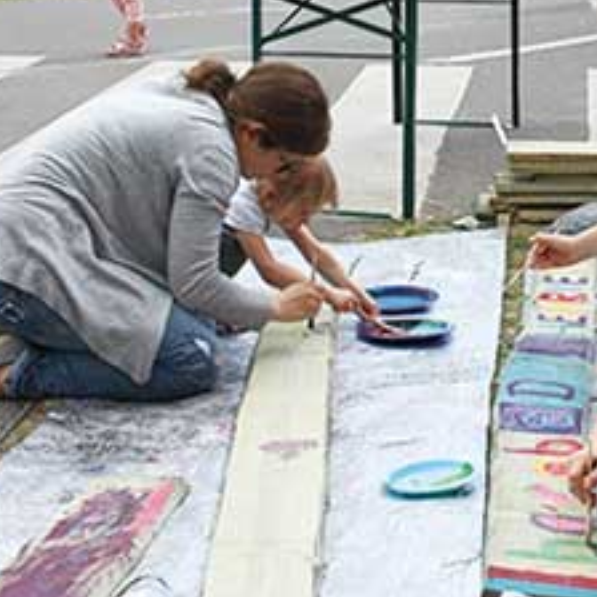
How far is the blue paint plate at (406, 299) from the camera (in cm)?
586.7
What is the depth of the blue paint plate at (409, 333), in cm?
551.2
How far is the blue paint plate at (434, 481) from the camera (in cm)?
437.9
